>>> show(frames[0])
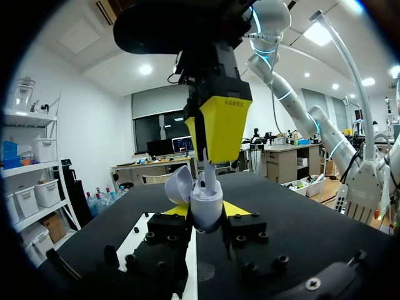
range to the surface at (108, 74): 5 ft.
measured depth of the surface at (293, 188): 4 ft.
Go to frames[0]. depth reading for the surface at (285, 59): 6 ft.
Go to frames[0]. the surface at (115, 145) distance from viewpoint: 8 ft.
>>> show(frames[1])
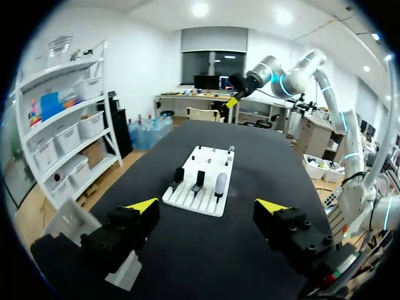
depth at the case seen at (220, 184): 1 ft.
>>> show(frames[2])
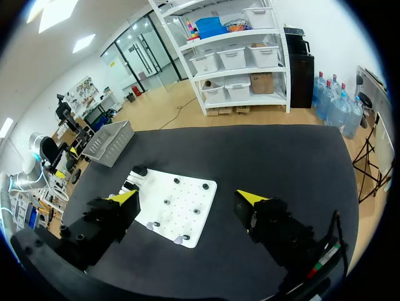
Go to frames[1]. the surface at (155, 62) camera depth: 7 ft.
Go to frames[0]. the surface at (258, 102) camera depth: 9 ft.
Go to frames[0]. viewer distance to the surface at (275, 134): 10 ft.
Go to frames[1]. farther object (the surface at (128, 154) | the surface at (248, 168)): The surface at (128, 154).
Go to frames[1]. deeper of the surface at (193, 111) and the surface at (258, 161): The surface at (193, 111).
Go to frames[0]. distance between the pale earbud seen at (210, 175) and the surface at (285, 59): 9 ft.
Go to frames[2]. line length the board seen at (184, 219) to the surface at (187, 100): 8 ft.
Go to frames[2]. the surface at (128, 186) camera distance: 1 ft.
